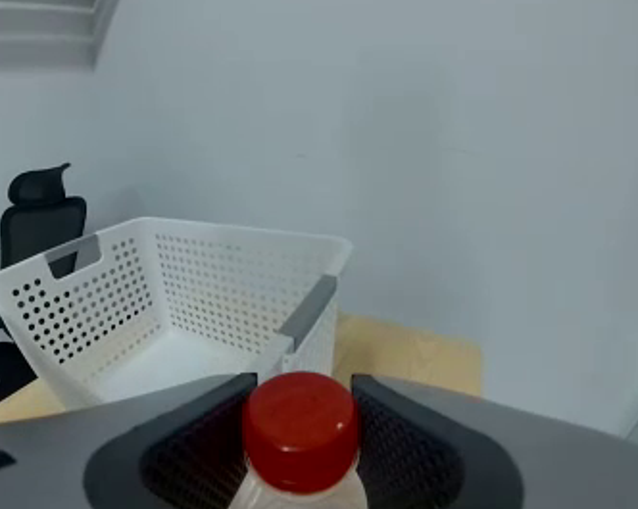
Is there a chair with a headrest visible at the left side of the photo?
Yes, a dark chair with a headrest is partly visible at the left.
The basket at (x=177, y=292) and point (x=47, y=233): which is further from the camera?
point (x=47, y=233)
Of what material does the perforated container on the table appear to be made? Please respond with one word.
Plastic
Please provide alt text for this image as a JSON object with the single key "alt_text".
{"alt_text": "A gripper holds an object with a red cap in front of a white perforated basket on a light wooden surface, with a pale wall behind."}
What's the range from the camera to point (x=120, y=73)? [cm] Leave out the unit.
115.2
